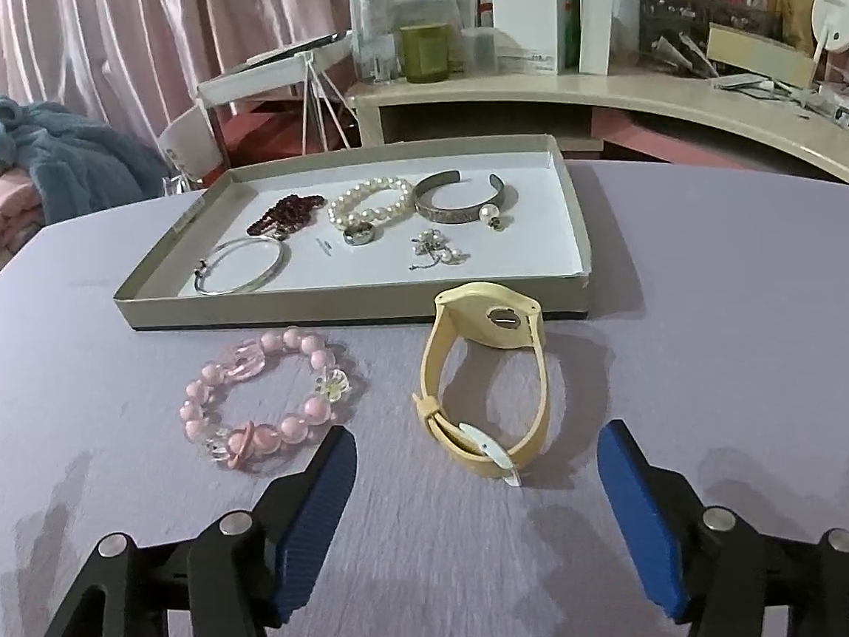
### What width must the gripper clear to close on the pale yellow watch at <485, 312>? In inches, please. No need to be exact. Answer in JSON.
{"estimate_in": 2}

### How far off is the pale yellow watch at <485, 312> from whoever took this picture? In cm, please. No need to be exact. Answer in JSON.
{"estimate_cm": 19}

